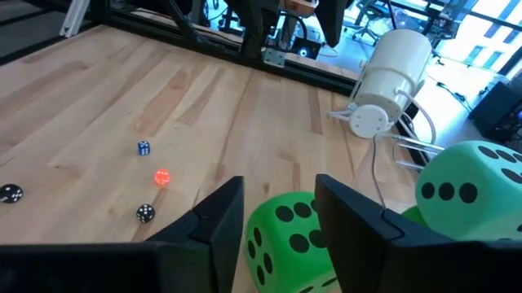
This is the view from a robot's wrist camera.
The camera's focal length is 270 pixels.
Looking through the camera, the orange-red die near (161, 176) is about 31.9 cm away.
Out of the green die near (468, 190) and the tiny purple die near (143, 146), the TCP is closer to the green die.
The lateral move that lines the hand up with the orange-red die near (161, 176) is 12.7 cm to the left.
